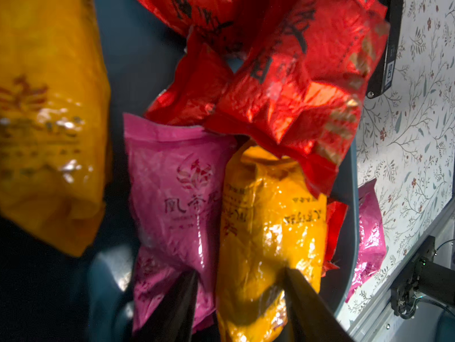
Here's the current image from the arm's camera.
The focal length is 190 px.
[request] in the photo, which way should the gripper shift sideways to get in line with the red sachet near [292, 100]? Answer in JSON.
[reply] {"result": "right"}
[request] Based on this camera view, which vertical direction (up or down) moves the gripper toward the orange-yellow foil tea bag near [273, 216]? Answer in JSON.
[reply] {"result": "up"}
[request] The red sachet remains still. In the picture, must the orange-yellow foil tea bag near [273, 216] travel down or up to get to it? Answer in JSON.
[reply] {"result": "up"}
